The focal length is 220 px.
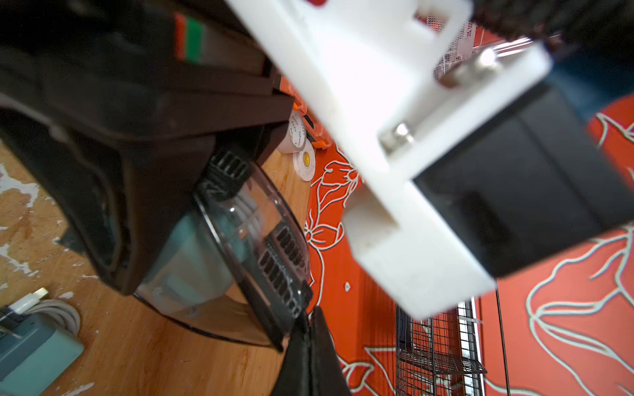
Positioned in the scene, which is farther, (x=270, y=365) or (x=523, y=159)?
(x=270, y=365)

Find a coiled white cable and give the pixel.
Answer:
[67,312]

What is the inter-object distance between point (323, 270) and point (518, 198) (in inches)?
24.75

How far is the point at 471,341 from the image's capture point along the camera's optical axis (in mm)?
422

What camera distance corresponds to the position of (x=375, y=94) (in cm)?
4.9

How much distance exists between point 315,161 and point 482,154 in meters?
0.690

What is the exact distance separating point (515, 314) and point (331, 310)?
0.386 metres

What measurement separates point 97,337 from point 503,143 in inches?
14.20

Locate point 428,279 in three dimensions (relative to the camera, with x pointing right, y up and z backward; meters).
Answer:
(0.029, -0.020, -0.054)

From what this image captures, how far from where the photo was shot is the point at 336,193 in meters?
0.711

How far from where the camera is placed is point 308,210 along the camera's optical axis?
2.399ft

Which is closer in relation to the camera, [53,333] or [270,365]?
[53,333]

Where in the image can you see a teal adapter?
(192, 260)

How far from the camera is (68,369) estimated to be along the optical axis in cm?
21.6

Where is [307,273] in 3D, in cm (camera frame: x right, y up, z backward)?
(-0.1, -4.0, -11.8)

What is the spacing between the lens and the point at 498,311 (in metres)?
0.438

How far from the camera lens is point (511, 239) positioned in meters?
0.048

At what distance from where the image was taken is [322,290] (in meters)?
0.621
